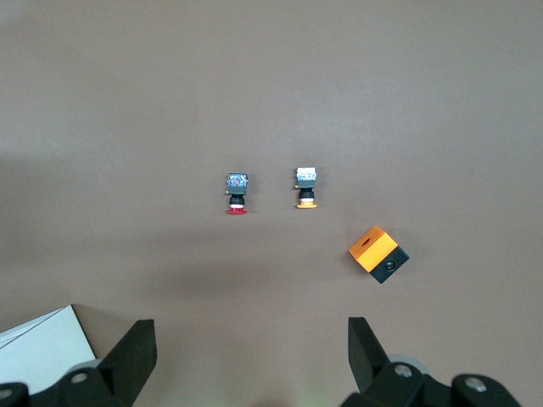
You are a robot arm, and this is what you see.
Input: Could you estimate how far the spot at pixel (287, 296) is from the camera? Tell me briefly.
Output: Close to 0.674 m.
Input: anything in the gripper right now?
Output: no, nothing held
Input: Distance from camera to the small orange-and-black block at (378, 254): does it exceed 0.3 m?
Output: Yes.
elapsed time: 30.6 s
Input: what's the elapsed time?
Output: 30.6 s
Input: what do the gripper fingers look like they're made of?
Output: black plastic or coated metal, with metal screws
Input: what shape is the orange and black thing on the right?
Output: It's a small rectangular block, close to a cube.
